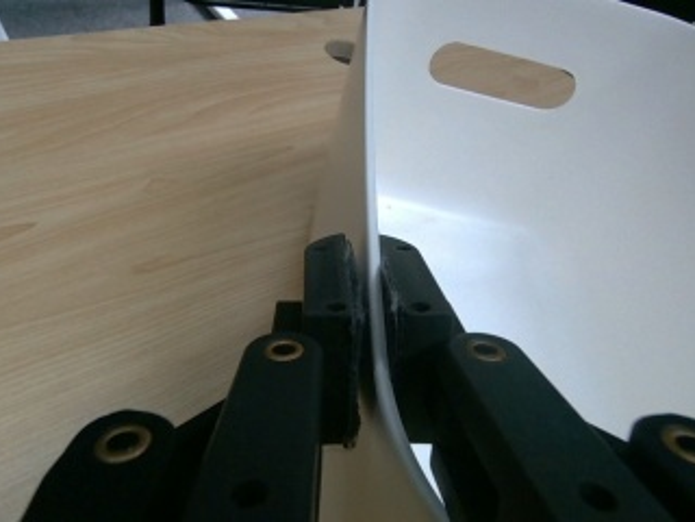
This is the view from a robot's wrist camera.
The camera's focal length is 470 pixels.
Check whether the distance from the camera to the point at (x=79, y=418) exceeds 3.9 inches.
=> yes
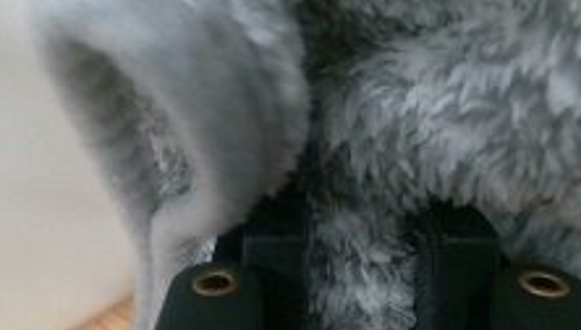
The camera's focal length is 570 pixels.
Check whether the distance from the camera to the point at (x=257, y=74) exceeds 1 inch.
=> yes
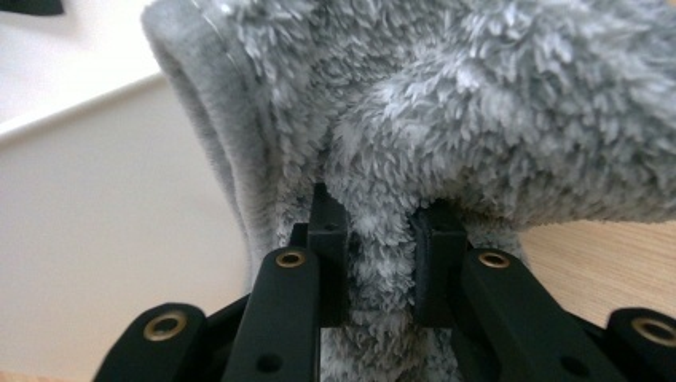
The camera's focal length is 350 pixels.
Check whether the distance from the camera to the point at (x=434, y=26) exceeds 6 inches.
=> no
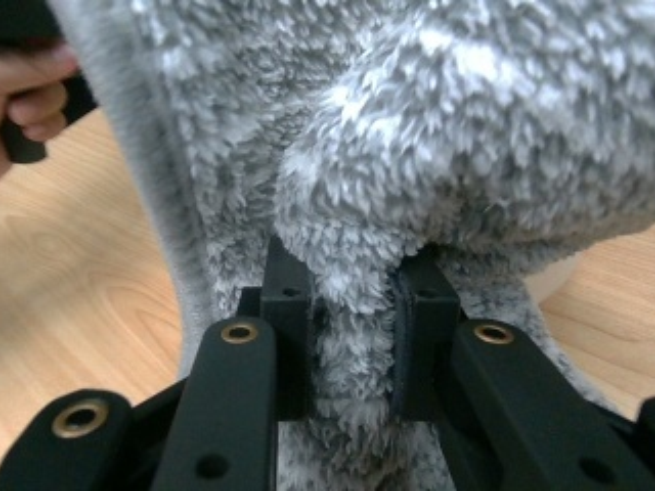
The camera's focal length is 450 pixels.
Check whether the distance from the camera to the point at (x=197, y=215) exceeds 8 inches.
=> no
